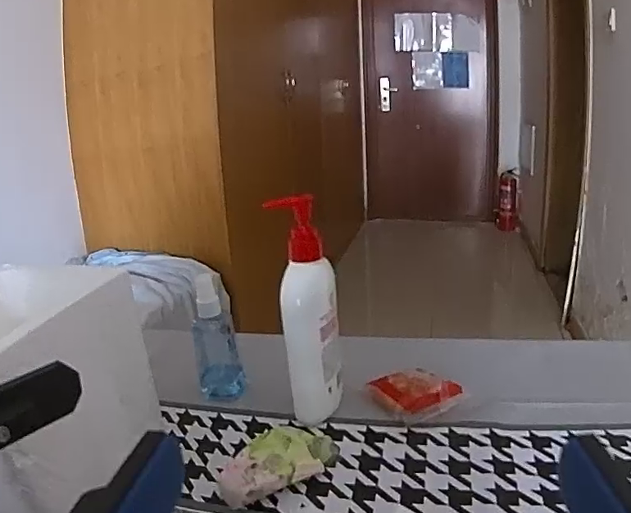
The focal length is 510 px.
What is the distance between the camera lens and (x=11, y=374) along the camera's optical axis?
10.43 inches

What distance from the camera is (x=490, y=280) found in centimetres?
267.5

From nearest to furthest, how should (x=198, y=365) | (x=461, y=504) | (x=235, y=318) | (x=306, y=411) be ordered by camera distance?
(x=461, y=504), (x=306, y=411), (x=198, y=365), (x=235, y=318)

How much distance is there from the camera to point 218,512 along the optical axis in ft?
1.096

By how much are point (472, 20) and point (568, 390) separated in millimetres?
3572

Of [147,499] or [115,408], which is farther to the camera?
[115,408]

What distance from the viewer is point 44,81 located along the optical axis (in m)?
1.409

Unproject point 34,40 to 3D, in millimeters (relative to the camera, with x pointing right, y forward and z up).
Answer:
(-918, 1331, 706)

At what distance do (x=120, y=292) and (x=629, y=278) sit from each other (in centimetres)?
149.5

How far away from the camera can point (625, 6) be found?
1.251 metres

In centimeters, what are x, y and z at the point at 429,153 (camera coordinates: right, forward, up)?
(86.0, 372.2, 79.5)

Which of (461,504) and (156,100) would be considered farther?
(156,100)

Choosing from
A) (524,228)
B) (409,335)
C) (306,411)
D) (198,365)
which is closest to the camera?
(306,411)

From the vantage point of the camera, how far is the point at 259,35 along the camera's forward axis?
1.683 meters

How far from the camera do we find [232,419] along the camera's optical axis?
44.9 centimetres

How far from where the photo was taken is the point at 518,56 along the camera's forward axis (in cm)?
331.8

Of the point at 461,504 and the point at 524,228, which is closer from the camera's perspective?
the point at 461,504

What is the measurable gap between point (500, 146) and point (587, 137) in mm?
1849

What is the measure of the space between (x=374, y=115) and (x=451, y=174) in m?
0.741

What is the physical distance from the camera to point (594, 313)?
1.693 m

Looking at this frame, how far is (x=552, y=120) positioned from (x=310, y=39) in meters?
1.344

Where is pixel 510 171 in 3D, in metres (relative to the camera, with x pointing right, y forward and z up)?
(1.439, 3.529, 0.655)

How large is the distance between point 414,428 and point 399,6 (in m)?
3.676
